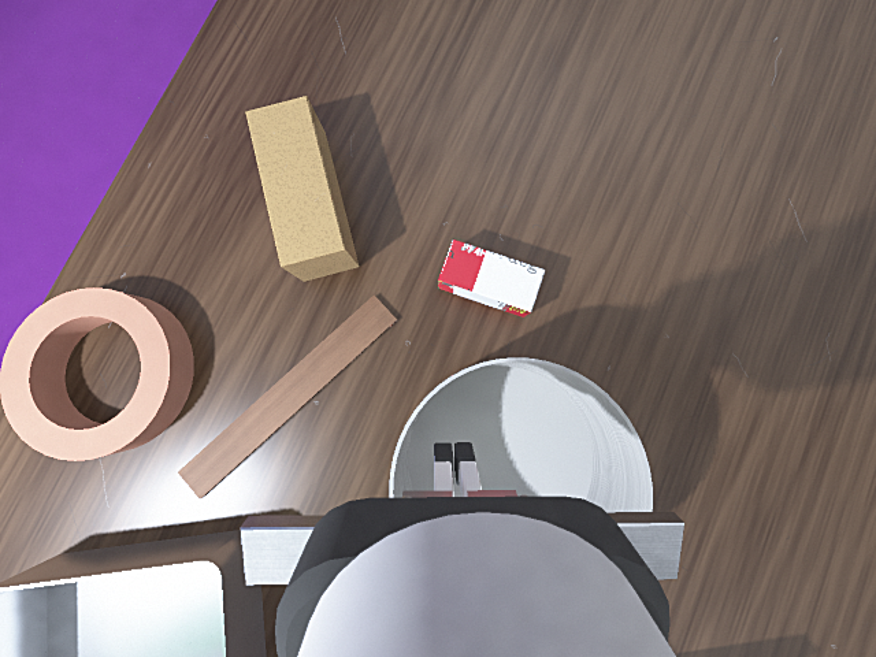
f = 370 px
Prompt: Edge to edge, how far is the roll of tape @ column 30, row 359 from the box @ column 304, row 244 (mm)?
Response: approx. 95 millimeters

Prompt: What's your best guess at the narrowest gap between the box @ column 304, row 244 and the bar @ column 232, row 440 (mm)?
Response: approx. 25 millimeters

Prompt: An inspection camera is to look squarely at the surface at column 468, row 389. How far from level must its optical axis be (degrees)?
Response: approx. 90°

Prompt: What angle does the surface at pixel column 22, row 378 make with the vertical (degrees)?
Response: approx. 88°

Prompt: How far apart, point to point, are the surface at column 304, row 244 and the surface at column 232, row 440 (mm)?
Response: approx. 148 millimeters

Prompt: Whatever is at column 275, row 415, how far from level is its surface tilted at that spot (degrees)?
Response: approx. 1°

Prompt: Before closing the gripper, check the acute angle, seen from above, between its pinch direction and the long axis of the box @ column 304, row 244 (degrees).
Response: approx. 75°

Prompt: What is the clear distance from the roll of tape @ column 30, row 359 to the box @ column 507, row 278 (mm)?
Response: approx. 188 millimeters

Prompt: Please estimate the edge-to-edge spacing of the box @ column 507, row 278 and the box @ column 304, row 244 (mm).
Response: approx. 62 millimeters

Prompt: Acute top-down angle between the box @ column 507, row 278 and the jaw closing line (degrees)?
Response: approx. 20°

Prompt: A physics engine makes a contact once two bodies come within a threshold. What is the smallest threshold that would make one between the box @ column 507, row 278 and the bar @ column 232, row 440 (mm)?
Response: approx. 39 millimeters

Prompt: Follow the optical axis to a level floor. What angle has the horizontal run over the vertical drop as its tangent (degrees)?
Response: approx. 7°

